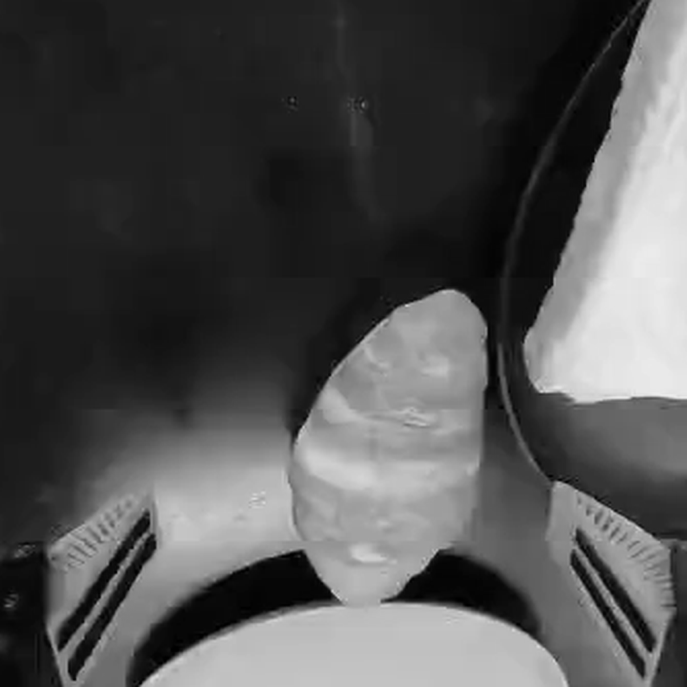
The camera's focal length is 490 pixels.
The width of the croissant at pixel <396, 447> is 6.5 centimeters.
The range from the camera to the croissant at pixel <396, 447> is 15.8 centimeters.
